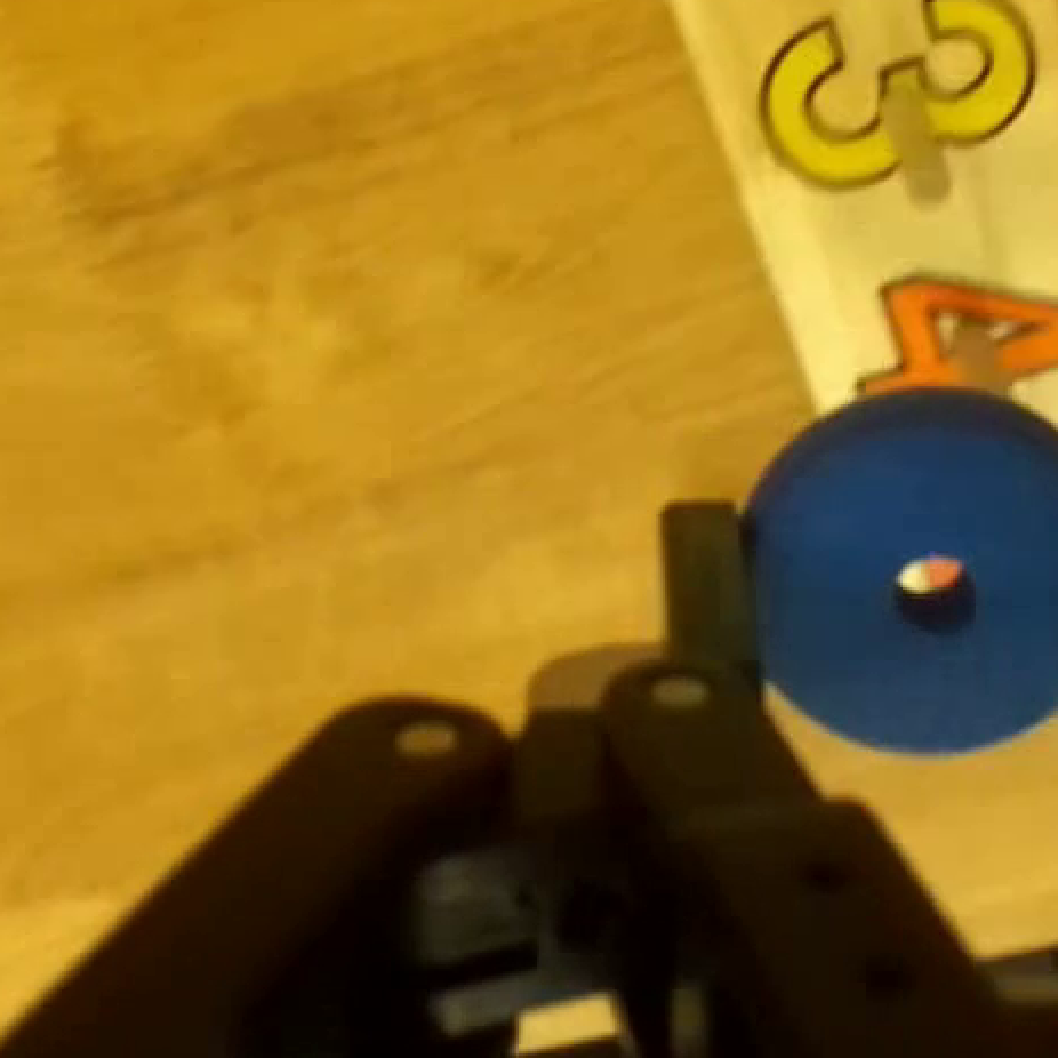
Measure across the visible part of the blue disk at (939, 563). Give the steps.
True size: about 3.5 cm
Endpoints: (927, 389), (953, 751)
Apparent size = sqrt((953 - 927)^2 + (751 - 389)^2) = 363 px
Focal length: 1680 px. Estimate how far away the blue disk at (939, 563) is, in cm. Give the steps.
Distance from the camera = focal length * true size / apparent size = 1680 * 3.5 / 363 = 16.2 cm
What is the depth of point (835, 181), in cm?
26.8
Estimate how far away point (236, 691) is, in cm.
32.5
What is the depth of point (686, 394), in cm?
29.2
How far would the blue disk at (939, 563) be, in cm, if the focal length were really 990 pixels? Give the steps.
Distance from the camera = focal length * true size / apparent size = 990 * 3.5 / 363 = 9.5 cm
